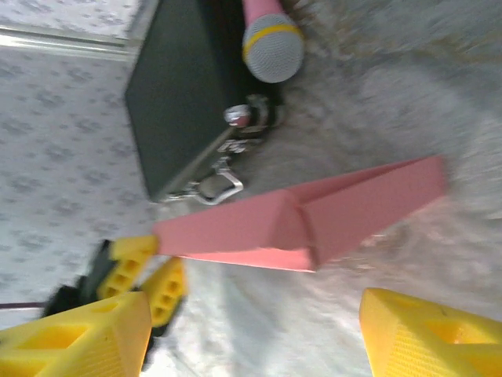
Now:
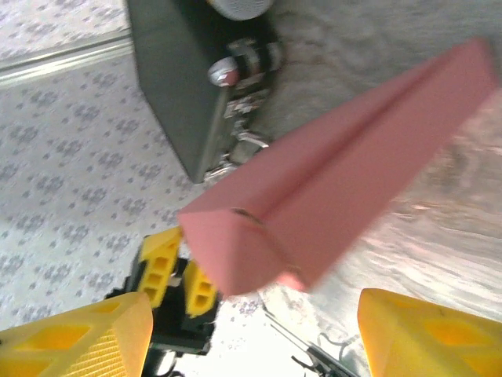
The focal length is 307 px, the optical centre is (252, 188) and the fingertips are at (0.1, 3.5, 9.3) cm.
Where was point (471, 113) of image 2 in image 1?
[422, 204]
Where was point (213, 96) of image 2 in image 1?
[218, 130]
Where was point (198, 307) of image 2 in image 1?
[152, 318]
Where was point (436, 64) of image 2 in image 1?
[409, 162]
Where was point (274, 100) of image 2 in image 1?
[261, 150]
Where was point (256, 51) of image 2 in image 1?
[268, 108]
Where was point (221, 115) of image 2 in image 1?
[216, 147]
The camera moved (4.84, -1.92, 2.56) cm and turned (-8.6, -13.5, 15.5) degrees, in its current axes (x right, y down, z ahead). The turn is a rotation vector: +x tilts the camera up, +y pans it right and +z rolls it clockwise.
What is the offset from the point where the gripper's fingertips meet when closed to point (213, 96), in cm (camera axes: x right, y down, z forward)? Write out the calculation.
Match in image 1: (218, 130)
Lens distortion: small
Corrected for the turn = (218, 130) rotated by (8.6, 13.5, -15.5) degrees = (269, 83)
Shift in x = 269 - 213 = 56 px
Pixels from centre = 269 - 252 = 17 px
Depth = (focal length × move right - pixels from centre × move ahead) / shift = (307 × 4.84 - 17 × 2.56) / 56 = (1485.88 - 43.52) / 56 = 1442.36 / 56 = 25.8 cm
Right of the camera = (x - centre x) × depth / focal length = (213 - 252) × 25.8 / 307 = -3.3 cm
Down from the camera = (y - centre y) × depth / focal length = (96 - 188) × 25.8 / 307 = -7.7 cm
Offset = (right, down, depth) - fingertips = (-3.3, -7.7, 25.8) - (0.1, 3.5, 9.3) = (-3.4, -11.2, 16.5) cm
Between the fingers? no
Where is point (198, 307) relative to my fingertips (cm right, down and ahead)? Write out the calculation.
Match in image 1: (152, 318)
Lens distortion: small
Corrected for the turn = (152, 318) rotated by (8.6, 13.5, -15.5) degrees = (259, 274)
Shift in x = 259 - 198 = 61 px
Pixels from centre = 259 - 252 = 7 px
Depth = (focal length × move right - pixels from centre × move ahead) / shift = (307 × 4.84 - 7 × 2.56) / 61 = (1485.88 - 17.92) / 61 = 1467.96 / 61 = 24.1 cm
Right of the camera = (x - centre x) × depth / focal length = (198 - 252) × 24.1 / 307 = -4.2 cm
Down from the camera = (y - centre y) × depth / focal length = (307 - 188) × 24.1 / 307 = 9.3 cm
Offset = (right, down, depth) - fingertips = (-4.2, 9.3, 24.1) - (0.1, 3.5, 9.3) = (-4.3, 5.8, 14.8) cm
Between the fingers? no
